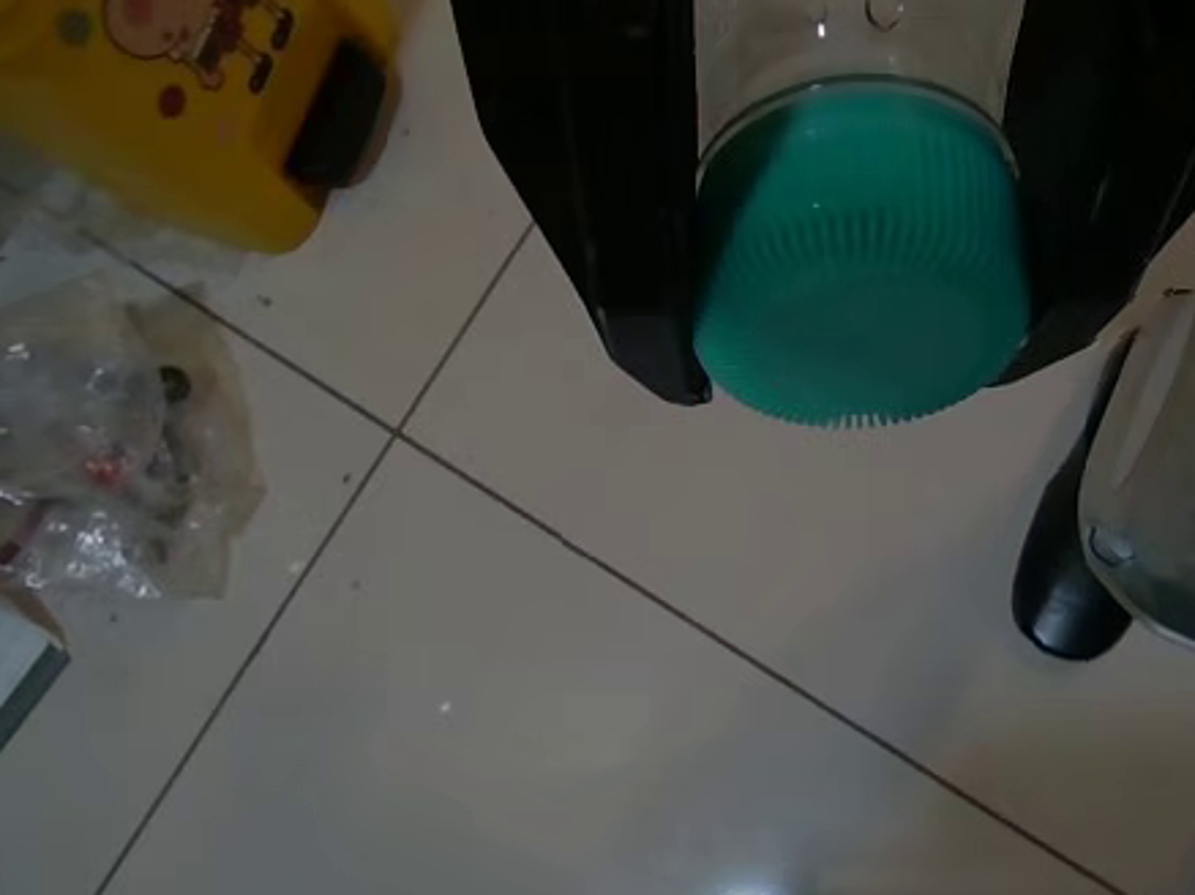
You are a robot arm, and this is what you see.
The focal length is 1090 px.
What's the minimum gripper opening that fits around the green cap @ column 863, row 260?
a) 1.0 inches
b) 0.5 inches

a

